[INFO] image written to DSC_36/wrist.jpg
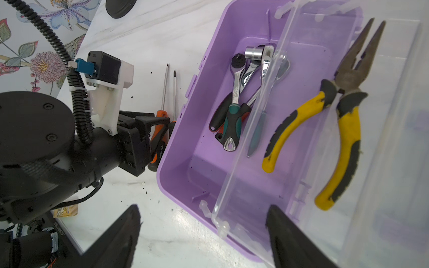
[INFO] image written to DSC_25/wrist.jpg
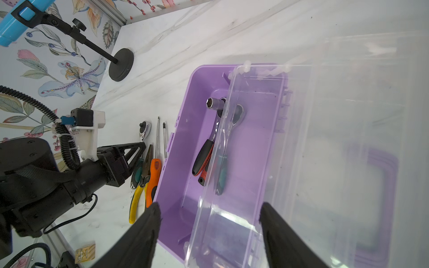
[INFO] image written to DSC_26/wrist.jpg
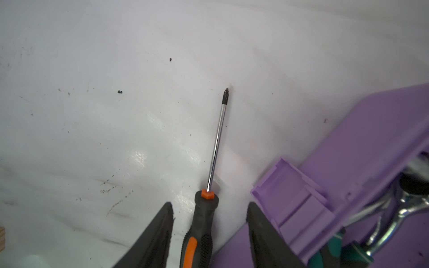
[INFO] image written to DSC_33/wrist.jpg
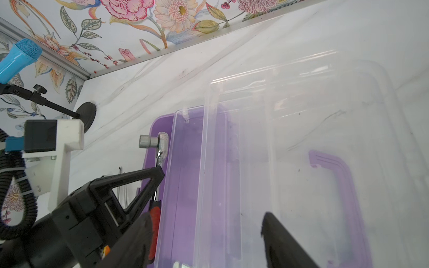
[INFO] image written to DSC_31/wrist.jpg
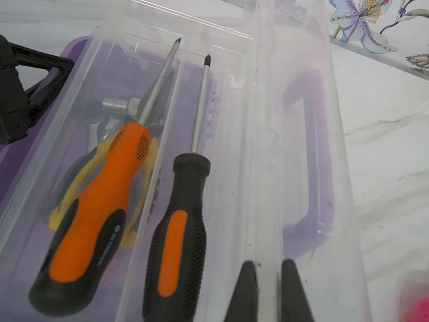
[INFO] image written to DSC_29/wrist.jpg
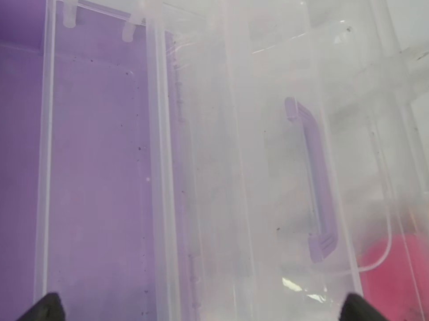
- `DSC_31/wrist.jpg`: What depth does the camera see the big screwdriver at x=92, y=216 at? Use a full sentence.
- The big screwdriver at x=92, y=216 sits 17.9 centimetres from the camera.
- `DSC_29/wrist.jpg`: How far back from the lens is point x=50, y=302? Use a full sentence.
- The camera is separated from point x=50, y=302 by 8.9 centimetres.
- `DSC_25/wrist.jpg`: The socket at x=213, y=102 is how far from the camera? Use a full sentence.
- The camera depth at the socket at x=213, y=102 is 26.3 centimetres.
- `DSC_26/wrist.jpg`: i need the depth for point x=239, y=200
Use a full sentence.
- Along the camera's viewing axis, point x=239, y=200 is 16.3 centimetres out.
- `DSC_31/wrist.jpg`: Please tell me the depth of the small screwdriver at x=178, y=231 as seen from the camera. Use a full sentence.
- The z-distance from the camera to the small screwdriver at x=178, y=231 is 16.1 centimetres.
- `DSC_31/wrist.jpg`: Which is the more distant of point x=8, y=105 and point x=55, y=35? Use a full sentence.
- Of point x=8, y=105 and point x=55, y=35, the camera is farther from point x=55, y=35.
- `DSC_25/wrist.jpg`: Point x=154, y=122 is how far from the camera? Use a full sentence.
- In camera coordinates, point x=154, y=122 has a depth of 38.5 centimetres.
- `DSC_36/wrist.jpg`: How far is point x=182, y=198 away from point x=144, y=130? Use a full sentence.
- The actual distance between point x=182, y=198 and point x=144, y=130 is close to 9.8 centimetres.
